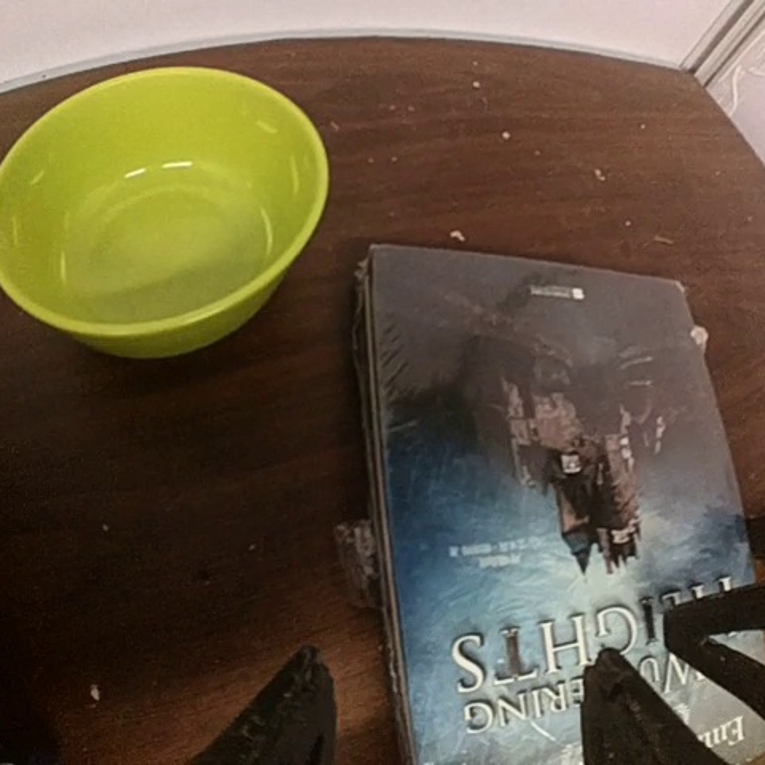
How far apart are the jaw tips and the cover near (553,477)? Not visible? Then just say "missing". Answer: ~9.2 centimeters
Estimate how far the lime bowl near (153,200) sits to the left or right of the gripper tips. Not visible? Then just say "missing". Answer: left by 12.1 centimeters
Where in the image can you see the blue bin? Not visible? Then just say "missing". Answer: missing
